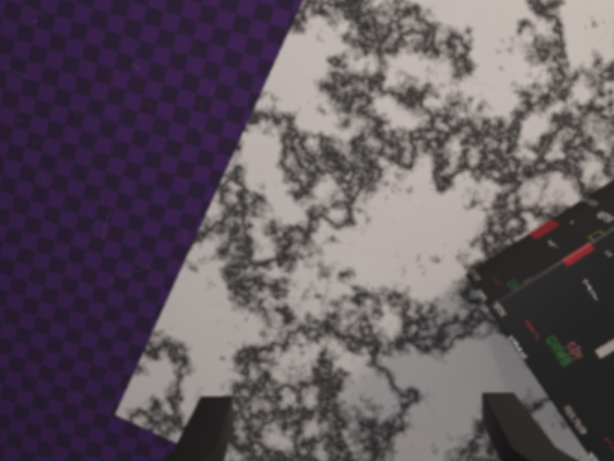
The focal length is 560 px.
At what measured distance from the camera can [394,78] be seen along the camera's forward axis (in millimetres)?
301

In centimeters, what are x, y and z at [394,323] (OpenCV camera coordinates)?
(5.2, 5.3, 33.8)

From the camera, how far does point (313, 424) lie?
35.7 centimetres

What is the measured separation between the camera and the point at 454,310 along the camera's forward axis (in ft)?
1.095

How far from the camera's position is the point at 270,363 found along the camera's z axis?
34.8cm

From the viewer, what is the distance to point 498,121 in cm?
30.4

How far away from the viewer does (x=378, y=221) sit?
322 millimetres

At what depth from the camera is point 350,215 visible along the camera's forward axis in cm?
32.3

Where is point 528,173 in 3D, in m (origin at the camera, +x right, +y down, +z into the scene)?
(0.124, -0.033, 0.311)

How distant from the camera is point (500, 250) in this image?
1.060 ft

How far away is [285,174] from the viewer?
318 millimetres

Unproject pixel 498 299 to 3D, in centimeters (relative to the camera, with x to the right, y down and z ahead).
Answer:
(9.4, 3.3, 28.0)
